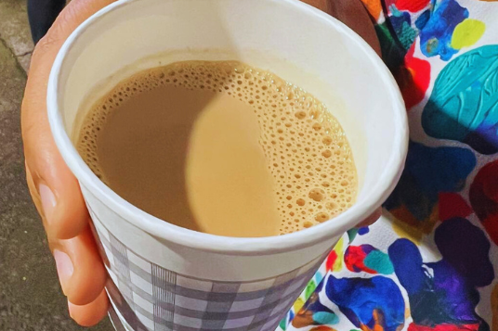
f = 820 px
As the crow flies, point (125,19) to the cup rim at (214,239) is seven centimetres.
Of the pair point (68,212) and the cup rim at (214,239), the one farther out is point (68,212).
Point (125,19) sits twenty-one centimetres from the camera.
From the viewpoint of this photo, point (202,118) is twenty-three centimetres away.
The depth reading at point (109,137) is twenty-two centimetres.
